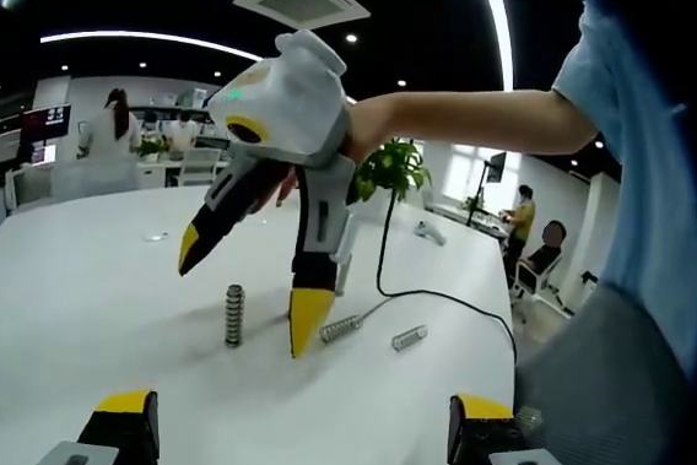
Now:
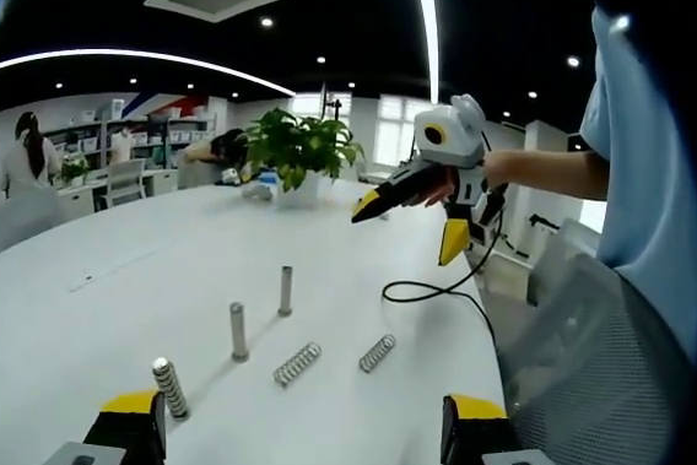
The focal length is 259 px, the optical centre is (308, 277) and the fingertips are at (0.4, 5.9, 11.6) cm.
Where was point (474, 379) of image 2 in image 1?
[486, 384]
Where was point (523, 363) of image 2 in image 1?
[536, 380]
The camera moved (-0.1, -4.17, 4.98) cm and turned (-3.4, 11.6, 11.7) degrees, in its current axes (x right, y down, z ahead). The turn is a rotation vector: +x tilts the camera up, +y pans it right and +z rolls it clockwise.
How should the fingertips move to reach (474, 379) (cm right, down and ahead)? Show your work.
In image 1: (486, 384)
Lens distortion: too large to triangulate
Depth by eye ≈ 21.2 cm
Right of the camera ≈ 17.1 cm
Down from the camera ≈ 10.5 cm
From the fingertips = (right, down, depth) − fingertips = (17.1, 10.5, 21.2) − (0.4, 5.9, 11.6) = (16.7, 4.6, 9.6) cm
Is that point where the fingertips would close? no
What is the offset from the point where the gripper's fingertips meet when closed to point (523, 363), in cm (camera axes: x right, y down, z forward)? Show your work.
In image 1: (536, 380)
Lens distortion: too large to triangulate
Depth by eye ≈ 21.0 cm
Right of the camera ≈ 24.9 cm
Down from the camera ≈ 10.0 cm
From the fingertips = (right, down, depth) − fingertips = (24.9, 10.0, 21.0) − (0.4, 5.9, 11.6) = (24.5, 4.1, 9.4) cm
Is that point where the fingertips would close? no
